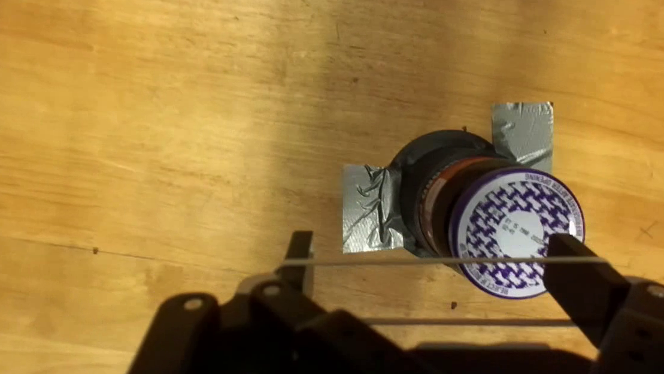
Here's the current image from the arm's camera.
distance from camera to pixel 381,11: 13 inches
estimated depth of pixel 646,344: 3 inches
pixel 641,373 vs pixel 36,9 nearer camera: Pixel 641,373
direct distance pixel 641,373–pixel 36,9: 16 inches
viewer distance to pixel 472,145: 13 inches
